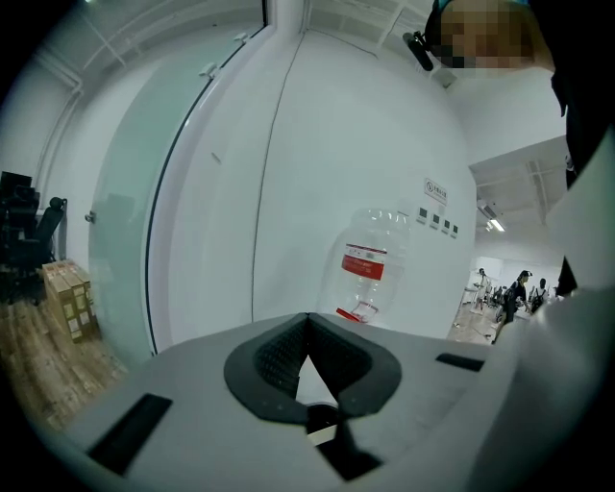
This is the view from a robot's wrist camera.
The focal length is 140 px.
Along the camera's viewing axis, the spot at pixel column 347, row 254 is 20.6 inches out.
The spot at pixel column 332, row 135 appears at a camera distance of 23.9 inches.
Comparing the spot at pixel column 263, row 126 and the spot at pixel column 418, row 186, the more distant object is the spot at pixel column 418, row 186.
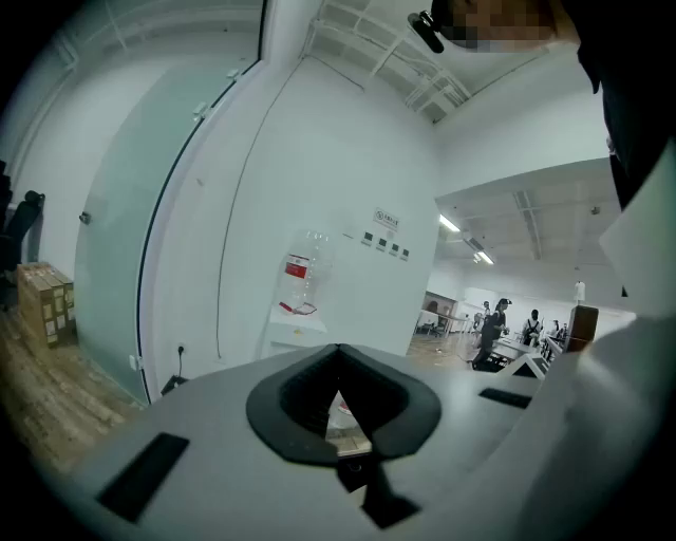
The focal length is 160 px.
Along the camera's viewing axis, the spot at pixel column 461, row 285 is 186.9 inches out.
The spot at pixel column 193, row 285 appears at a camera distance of 27.9 inches.
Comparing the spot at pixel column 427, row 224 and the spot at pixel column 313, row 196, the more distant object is the spot at pixel column 427, row 224.
